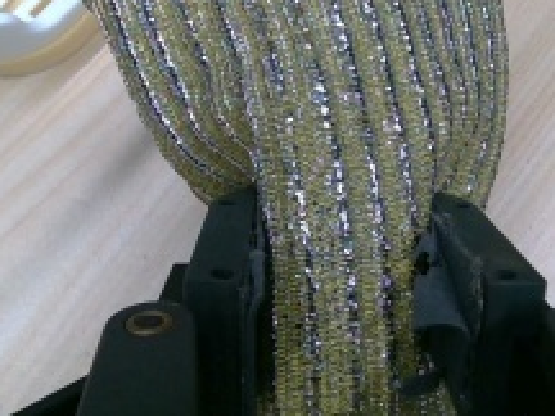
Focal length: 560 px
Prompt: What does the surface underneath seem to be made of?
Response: Light-coloured wood

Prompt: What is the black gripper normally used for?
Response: Grasping and holding objects

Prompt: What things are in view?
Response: Shiny striped fabric item, black gripper jaws, pale wood-look surface, part of a white and cream object

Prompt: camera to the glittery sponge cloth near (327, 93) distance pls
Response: around 92 millimeters

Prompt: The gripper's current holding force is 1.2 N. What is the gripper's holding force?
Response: The gripper's holding force is 1.2 N.

